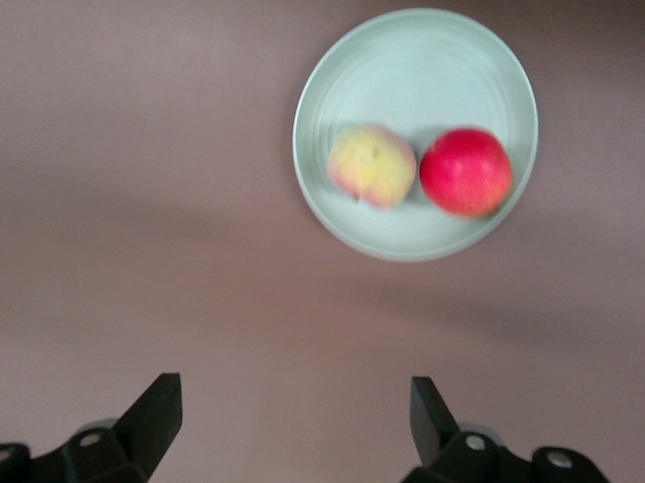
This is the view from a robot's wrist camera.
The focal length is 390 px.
- Farther one, the green plate at x=413, y=60 or the point at x=462, y=456?
- The green plate at x=413, y=60
- Work out how far the point at x=248, y=68 is from the green plate at x=413, y=60.
- 15.9cm
- What's the distance from my viewpoint to the point at x=596, y=257?
- 40.1cm
- How far is the point at x=563, y=396 from where the picture was taken?
- 44.8cm
- Estimate how far the point at x=230, y=378 lies from the point at x=563, y=396 in the physical scene.
- 39.7cm
